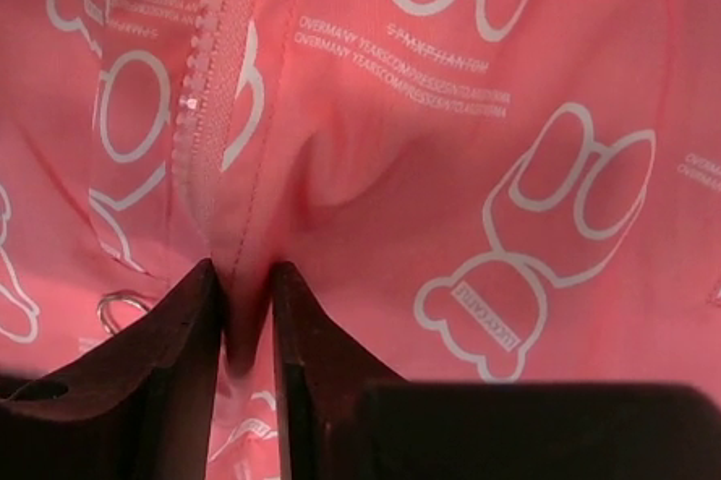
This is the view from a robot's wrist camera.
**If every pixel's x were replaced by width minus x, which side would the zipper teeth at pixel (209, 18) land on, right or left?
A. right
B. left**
A. right

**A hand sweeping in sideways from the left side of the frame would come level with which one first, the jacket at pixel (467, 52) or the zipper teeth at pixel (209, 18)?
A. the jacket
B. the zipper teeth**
B. the zipper teeth

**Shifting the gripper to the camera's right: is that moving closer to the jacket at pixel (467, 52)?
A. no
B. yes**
B. yes

